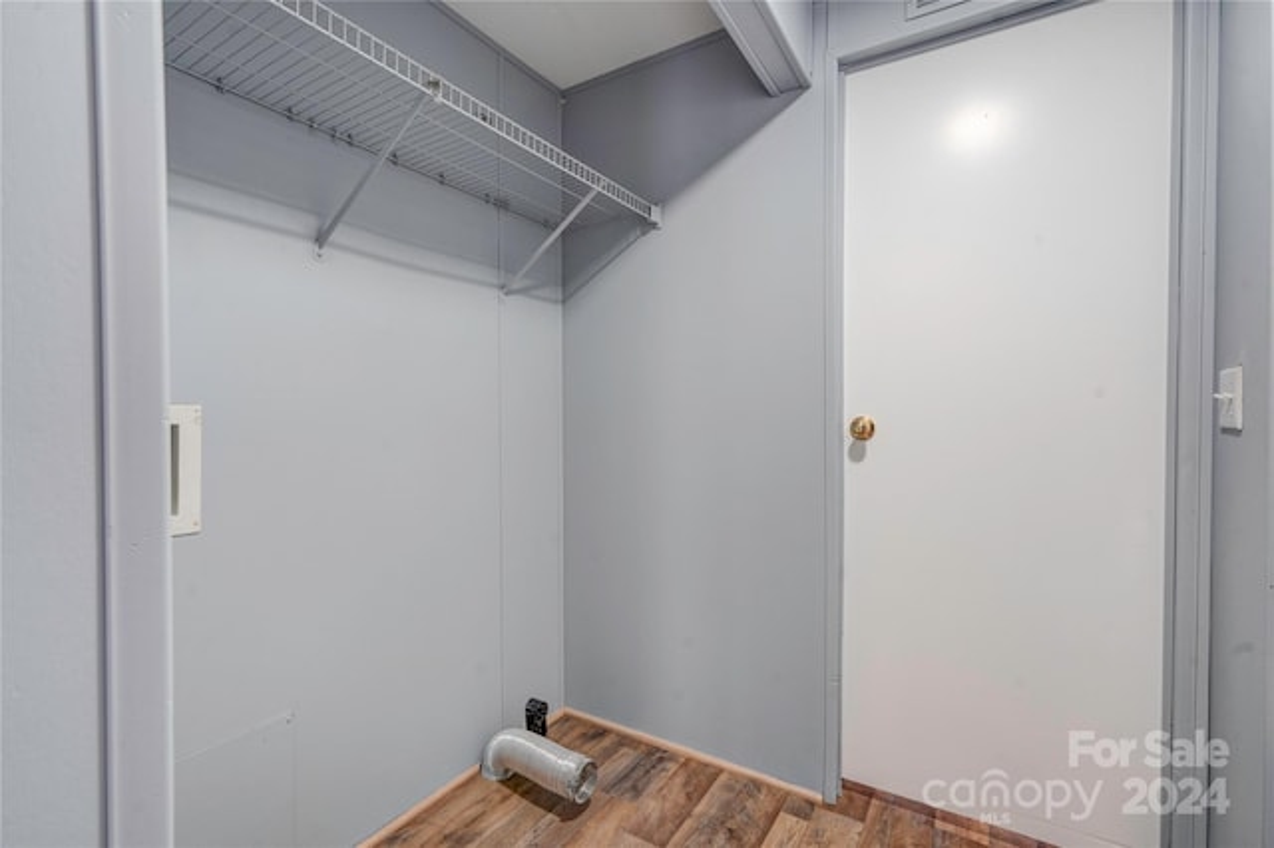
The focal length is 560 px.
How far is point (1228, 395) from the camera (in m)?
1.076
